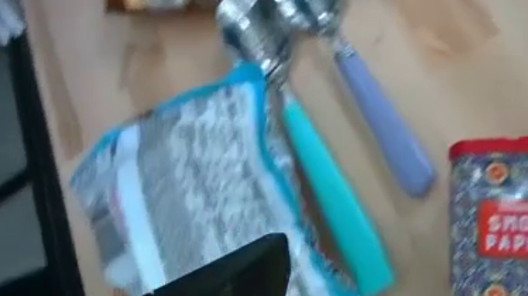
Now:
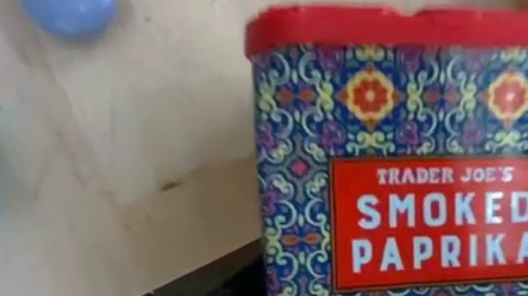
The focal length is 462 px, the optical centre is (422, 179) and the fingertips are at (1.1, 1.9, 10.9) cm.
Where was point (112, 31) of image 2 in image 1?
[432, 188]
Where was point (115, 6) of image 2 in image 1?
[433, 176]
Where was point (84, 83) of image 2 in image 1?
[421, 216]
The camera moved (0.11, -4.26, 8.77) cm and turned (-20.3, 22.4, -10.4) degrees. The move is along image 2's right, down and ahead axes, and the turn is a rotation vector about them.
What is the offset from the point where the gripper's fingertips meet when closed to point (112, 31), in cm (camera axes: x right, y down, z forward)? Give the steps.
Same point in image 1: (432, 188)
Lens distortion: small
With the camera's turn undone = (432, 188) rotated by (20.3, -22.4, 10.4) degrees = (251, -5)
Disparity in x = 251 − 112 = 139 px
Pixels from centre = 251 − 422 = -171 px
Depth = (focal length × move right − pixels from centre × move ahead) ÷ disparity = (462 × 0.11 − (-171) × 8.77) ÷ 139 = (50.82 − (-1499.67)) ÷ 139 = 1550.49 ÷ 139 = 11.2 cm
Right of the camera = (x − centre x) × depth ÷ focal length = (112 − 422) × 11.2 ÷ 462 = -7.5 cm
Down from the camera = (y − centre y) × depth ÷ focal length = (31 − 179) × 11.2 ÷ 462 = -3.6 cm
Offset = (right, down, depth) − fingertips = (-7.5, -3.6, 11.2) − (1.1, 1.9, 10.9) = (-8.6, -5.5, 0.3) cm
Between the fingers? no
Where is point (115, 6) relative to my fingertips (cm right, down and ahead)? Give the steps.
Same point in image 1: (433, 176)
Lens distortion: small
With the camera's turn undone = (433, 176) rotated by (20.3, -22.4, 10.4) degrees = (254, -19)
Disparity in x = 254 − 115 = 139 px
Pixels from centre = 254 − 422 = -168 px
Depth = (focal length × move right − pixels from centre × move ahead) ÷ disparity = (462 × 0.11 − (-168) × 8.77) ÷ 139 = (50.82 − (-1473.36)) ÷ 139 = 1524.18 ÷ 139 = 11.0 cm
Right of the camera ≈ -7.5 cm
Down from the camera ≈ -4.1 cm
Offset = (right, down, depth) − fingertips = (-7.5, -4.1, 11.0) − (1.1, 1.9, 10.9) = (-8.6, -6.0, 0.1) cm
Between the fingers? no
